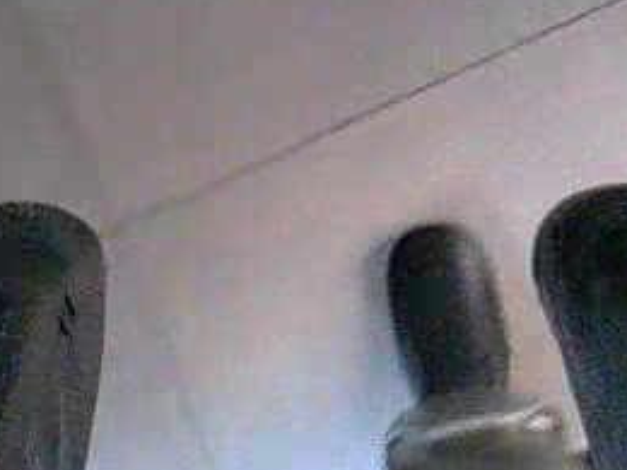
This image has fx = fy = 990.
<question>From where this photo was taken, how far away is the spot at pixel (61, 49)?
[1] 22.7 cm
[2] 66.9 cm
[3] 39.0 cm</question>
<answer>[2]</answer>
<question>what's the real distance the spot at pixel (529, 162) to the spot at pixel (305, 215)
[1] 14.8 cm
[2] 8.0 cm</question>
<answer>[1]</answer>
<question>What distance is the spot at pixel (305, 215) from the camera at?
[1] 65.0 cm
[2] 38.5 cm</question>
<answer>[1]</answer>
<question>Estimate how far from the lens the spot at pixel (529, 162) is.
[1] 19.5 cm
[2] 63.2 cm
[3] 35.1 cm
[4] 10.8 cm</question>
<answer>[2]</answer>
